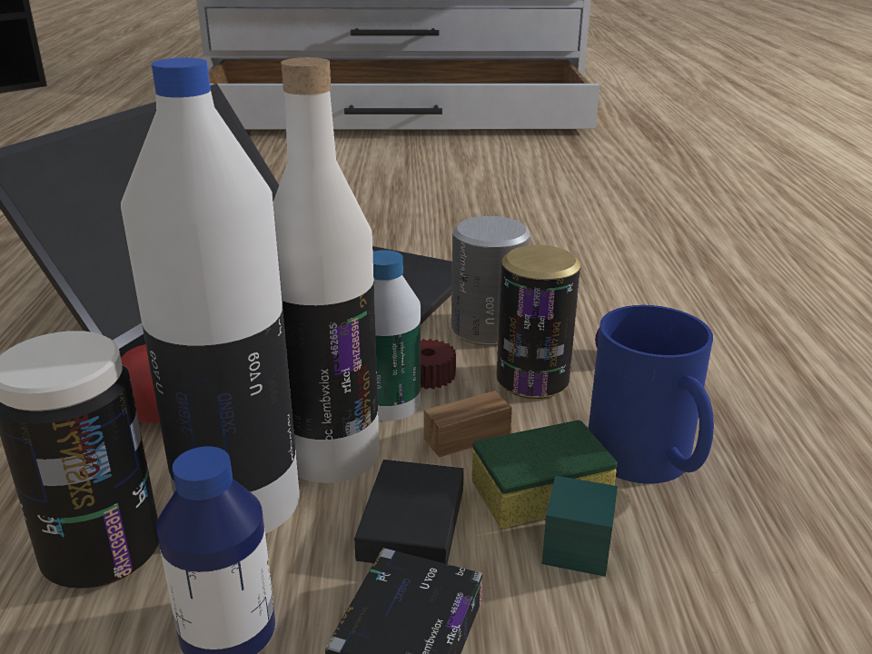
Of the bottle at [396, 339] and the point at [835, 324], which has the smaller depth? the bottle at [396, 339]
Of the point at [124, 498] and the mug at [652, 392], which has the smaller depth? the point at [124, 498]
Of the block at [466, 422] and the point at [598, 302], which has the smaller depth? the block at [466, 422]
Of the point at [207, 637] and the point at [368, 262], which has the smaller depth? the point at [207, 637]
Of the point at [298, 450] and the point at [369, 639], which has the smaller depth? the point at [369, 639]
